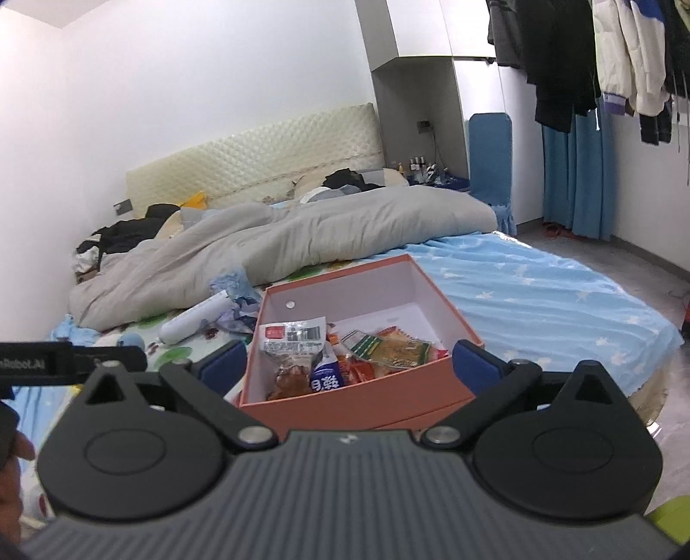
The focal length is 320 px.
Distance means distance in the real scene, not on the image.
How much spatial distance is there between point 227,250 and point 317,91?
1.587 meters

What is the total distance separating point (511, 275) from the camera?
0.701 metres

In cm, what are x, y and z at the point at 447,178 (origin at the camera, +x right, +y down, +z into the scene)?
(66.7, -60.8, 205.1)

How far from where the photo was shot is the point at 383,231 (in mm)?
957

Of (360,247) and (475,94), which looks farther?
(475,94)

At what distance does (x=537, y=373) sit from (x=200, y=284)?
3.092 feet

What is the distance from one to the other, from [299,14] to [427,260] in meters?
2.093

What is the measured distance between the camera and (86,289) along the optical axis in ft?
3.331

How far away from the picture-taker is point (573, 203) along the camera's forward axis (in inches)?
73.77

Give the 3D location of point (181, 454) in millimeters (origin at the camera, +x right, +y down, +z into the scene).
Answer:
(-31, 35, 46)

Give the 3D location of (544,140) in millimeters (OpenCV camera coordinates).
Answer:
(1453, -945, 1928)

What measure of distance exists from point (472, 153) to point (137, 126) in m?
2.320

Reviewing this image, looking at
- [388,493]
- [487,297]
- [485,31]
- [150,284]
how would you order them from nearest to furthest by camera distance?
[388,493]
[487,297]
[150,284]
[485,31]

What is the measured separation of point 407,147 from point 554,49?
4.606ft

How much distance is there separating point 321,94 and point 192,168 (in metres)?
1.035

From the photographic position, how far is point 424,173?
7.112 feet

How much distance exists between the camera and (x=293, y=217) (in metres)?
1.081

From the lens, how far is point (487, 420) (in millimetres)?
60

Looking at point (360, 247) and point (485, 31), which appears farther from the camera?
point (485, 31)

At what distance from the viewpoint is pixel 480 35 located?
1540 mm

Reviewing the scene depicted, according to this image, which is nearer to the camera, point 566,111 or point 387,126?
point 566,111

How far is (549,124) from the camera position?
3.696 ft

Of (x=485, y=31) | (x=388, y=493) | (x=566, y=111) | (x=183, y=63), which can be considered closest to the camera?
(x=388, y=493)
